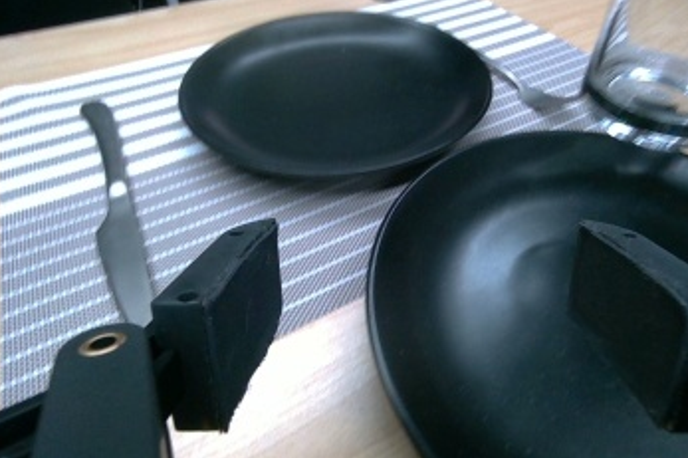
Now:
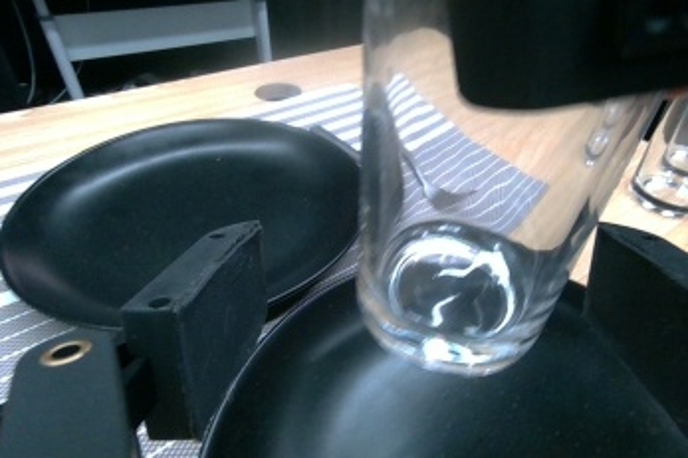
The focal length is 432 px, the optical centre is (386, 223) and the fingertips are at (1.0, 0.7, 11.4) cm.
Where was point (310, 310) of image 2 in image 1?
[449, 165]
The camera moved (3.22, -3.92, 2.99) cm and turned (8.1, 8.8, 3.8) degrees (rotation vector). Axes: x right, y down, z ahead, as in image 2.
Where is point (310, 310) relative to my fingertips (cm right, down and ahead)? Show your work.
Match in image 1: (449, 165)
Lens distortion: small
Corrected for the turn = (449, 165) rotated by (-8.1, -8.8, -3.8) degrees = (380, 225)
Disparity in y = 225 − 310 = -85 px
Pixels from centre = 225 − 223 = 2 px
Depth = (focal length × move down − pixels from centre × move ahead) / disparity = (432 × (-3.92) − 2 × 2.99) / (-85) = (-1693.44 − 5.98) / (-85) = -1699.42 / (-85) = 20.0 cm
Right of the camera = (x − centre x) × depth / focal length = (310 − 386) × 20.0 / 432 = -3.5 cm
Down from the camera = (y − centre y) × depth / focal length = (310 − 223) × 20.0 / 432 = 4.0 cm
From the fingertips = (right, down, depth) − fingertips = (-3.5, 4.0, 20.0) − (1.0, 0.7, 11.4) = (-4.5, 3.3, 8.6) cm
If I closed now, would that point be between the fingertips? no
